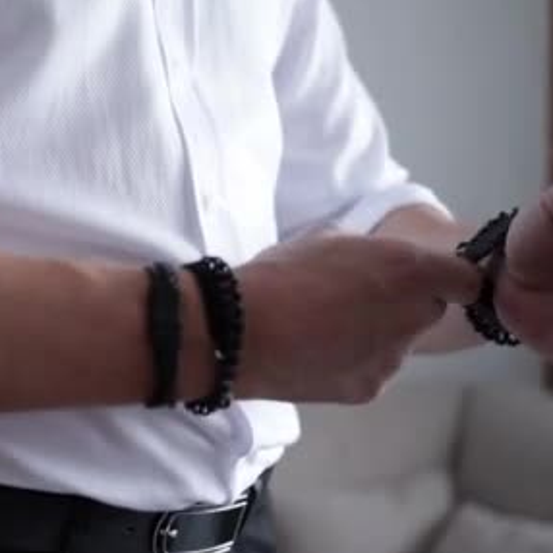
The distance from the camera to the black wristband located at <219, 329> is 86.9 cm.
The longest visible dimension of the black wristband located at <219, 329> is 6.7 cm.
